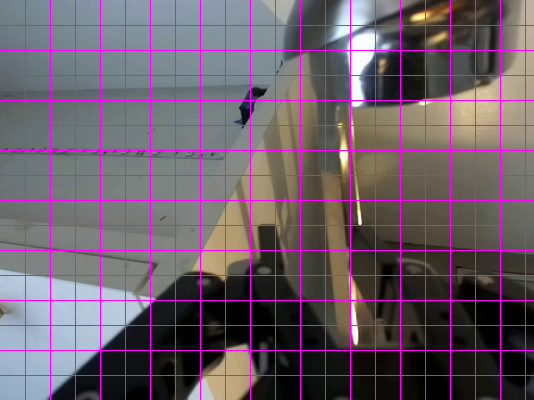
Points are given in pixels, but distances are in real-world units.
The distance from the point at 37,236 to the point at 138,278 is 83 millimeters.
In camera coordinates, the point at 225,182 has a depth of 248 millimeters.
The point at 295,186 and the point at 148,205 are 157 millimeters apart.
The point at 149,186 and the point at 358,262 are 205 millimeters apart.
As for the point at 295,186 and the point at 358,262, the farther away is the point at 295,186.
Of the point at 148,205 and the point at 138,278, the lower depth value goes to the point at 138,278.
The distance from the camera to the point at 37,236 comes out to 231 millimeters.
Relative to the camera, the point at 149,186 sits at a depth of 316 millimeters.
